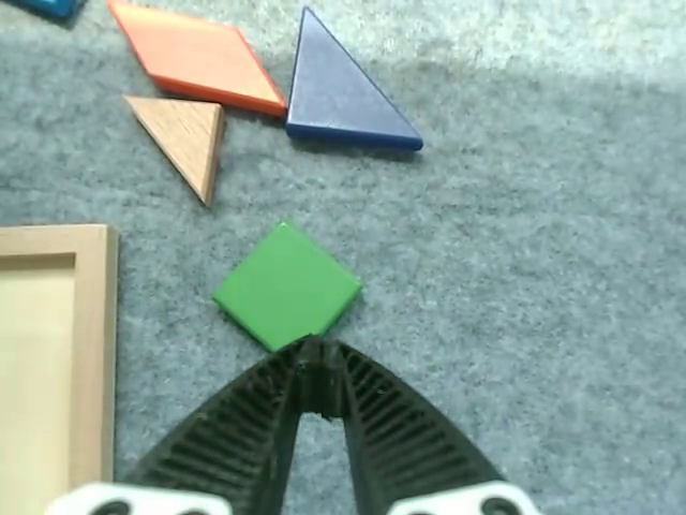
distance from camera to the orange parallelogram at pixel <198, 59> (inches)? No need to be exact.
7 inches

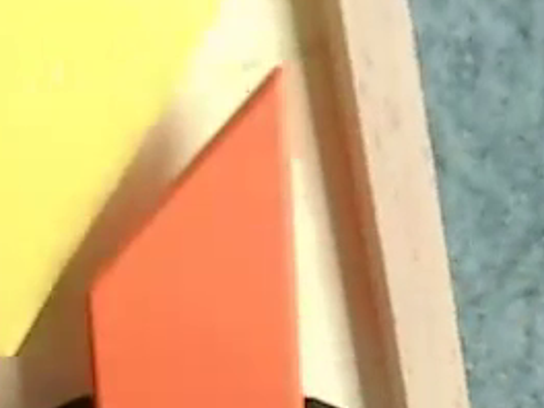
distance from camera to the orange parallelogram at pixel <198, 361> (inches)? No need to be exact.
4 inches

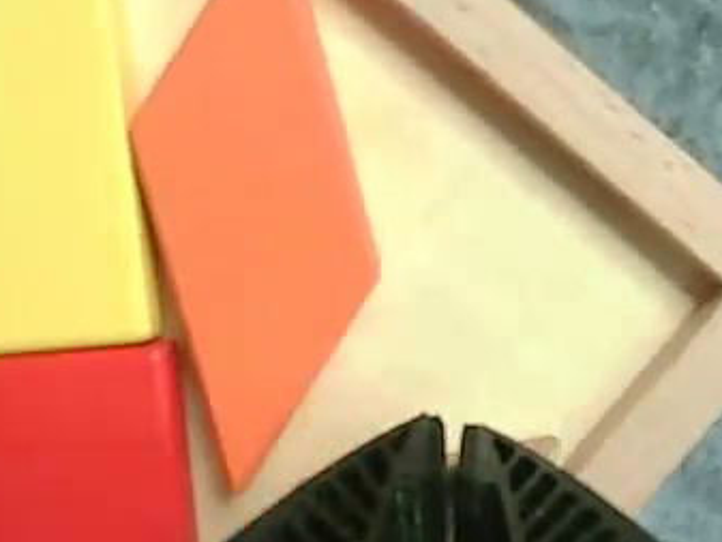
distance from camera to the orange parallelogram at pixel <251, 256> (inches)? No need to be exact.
5 inches

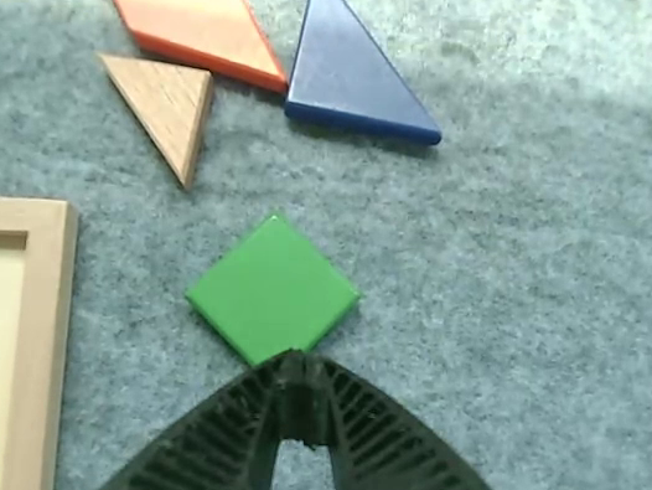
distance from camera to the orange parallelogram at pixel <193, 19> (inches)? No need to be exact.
7 inches

